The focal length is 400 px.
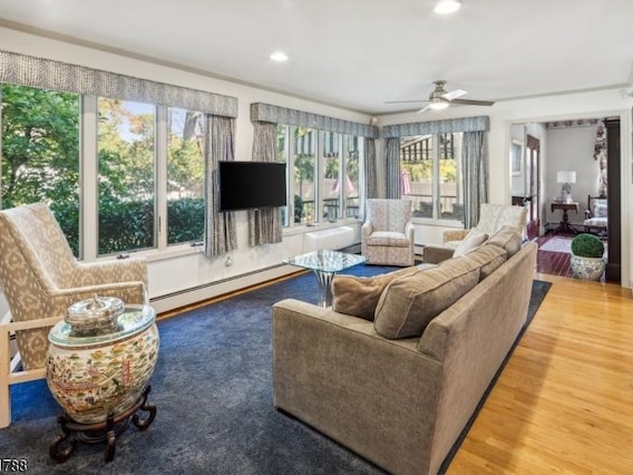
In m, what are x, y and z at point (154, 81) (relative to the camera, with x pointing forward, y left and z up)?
(3.79, 1.52, 1.45)

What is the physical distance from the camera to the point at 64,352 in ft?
6.09

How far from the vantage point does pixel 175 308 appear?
4138mm

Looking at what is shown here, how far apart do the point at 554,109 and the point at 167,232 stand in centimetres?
506

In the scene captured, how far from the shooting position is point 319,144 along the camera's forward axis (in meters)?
6.08

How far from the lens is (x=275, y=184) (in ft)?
16.4

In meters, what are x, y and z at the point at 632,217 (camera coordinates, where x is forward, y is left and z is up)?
(4.58, -3.64, 0.22)

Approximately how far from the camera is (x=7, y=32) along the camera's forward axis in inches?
116

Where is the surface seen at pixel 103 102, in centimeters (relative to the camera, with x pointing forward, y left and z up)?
(361, 190, 120)

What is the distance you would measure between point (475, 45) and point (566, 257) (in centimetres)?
459

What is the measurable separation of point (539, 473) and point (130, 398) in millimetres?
1981

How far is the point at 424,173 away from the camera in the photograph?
22.5 feet

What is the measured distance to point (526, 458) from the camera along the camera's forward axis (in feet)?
6.23

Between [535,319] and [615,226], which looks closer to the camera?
[535,319]

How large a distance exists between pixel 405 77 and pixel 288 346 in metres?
3.49

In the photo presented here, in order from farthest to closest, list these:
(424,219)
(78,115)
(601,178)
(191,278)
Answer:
(601,178)
(424,219)
(191,278)
(78,115)

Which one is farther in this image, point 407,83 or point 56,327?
point 407,83

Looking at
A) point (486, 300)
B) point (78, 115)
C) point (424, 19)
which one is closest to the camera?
point (486, 300)

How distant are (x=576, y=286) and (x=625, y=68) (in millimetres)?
2427

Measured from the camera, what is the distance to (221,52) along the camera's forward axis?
364 cm

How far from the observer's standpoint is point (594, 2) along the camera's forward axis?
2.61m

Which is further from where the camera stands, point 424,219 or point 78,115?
point 424,219

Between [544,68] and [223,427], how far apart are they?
14.3 ft
